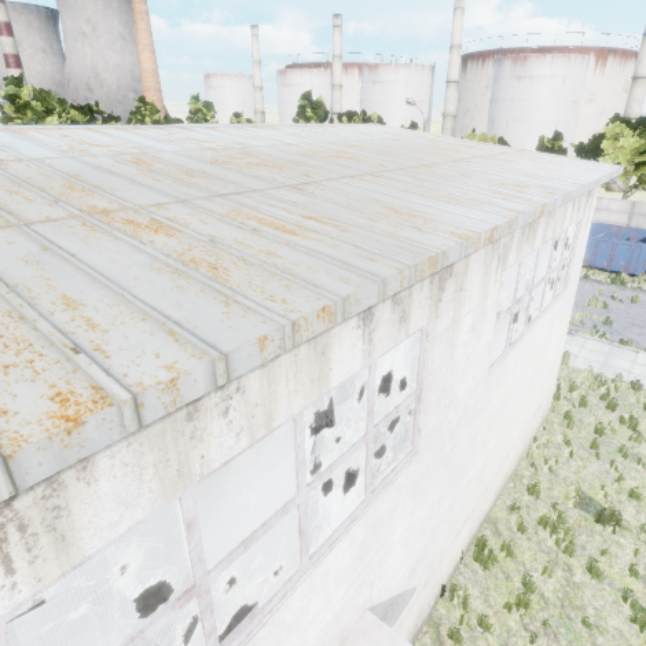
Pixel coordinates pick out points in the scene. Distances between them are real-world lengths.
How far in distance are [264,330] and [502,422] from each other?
8.53m

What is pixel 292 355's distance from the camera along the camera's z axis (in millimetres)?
3520

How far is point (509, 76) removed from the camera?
58534mm

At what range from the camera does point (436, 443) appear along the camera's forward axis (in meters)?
6.68

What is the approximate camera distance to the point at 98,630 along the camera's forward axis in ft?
30.2

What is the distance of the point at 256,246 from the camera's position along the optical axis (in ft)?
12.7

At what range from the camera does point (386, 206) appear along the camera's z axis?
5422 mm

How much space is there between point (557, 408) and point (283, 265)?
47.7 feet

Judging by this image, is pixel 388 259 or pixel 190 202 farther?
pixel 190 202

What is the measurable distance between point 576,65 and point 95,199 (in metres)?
71.2

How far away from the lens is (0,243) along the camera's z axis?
3.55 meters

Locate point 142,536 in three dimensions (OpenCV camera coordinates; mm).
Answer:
(-4169, 4953, 11016)

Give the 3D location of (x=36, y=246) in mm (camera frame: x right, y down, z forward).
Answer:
(-2192, -602, 3549)

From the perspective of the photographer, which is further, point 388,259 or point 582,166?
point 582,166

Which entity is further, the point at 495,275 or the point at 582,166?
the point at 582,166

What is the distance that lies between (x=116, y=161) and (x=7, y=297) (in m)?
4.36

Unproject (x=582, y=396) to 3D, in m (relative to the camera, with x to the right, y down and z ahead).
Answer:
(9.07, 2.54, 14.85)

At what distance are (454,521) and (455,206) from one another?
6.26 metres

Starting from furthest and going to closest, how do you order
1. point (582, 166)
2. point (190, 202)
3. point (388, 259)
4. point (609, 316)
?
point (609, 316) → point (582, 166) → point (190, 202) → point (388, 259)

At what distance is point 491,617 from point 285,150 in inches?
403

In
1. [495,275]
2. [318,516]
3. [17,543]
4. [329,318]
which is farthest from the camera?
[318,516]

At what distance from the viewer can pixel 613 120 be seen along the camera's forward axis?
31.6 meters

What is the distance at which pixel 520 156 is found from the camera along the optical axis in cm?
1119
